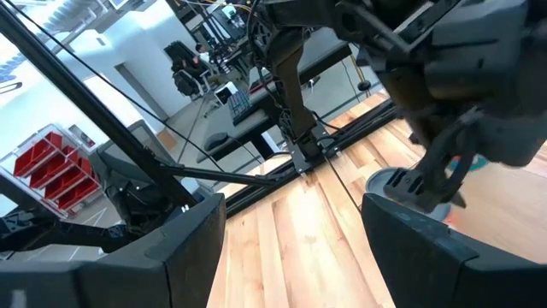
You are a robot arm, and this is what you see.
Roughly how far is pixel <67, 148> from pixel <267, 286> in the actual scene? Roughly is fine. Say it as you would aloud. Five hundred sixty-seven centimetres
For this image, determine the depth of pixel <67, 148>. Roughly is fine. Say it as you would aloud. Four hundred eighty-eight centimetres
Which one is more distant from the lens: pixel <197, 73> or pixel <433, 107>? Pixel <197, 73>
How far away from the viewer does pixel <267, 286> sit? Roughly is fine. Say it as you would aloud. Fifty-three centimetres
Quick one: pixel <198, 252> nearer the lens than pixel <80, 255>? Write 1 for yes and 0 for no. 1
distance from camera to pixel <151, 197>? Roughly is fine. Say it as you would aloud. One hundred seventy-nine centimetres
